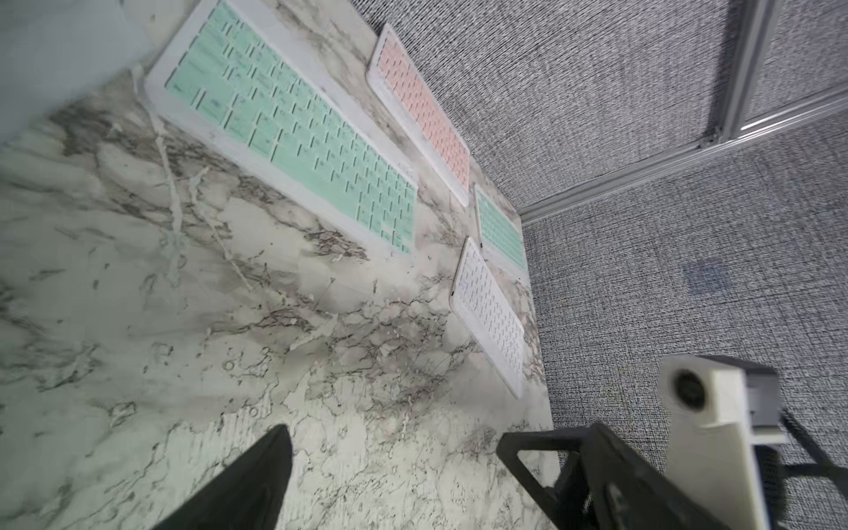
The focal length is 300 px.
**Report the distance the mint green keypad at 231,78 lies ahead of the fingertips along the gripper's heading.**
approx. 0.195 meters

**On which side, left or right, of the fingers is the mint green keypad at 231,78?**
left

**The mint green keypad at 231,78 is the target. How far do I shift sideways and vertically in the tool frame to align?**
left 0.150 meters, up 0.108 meters

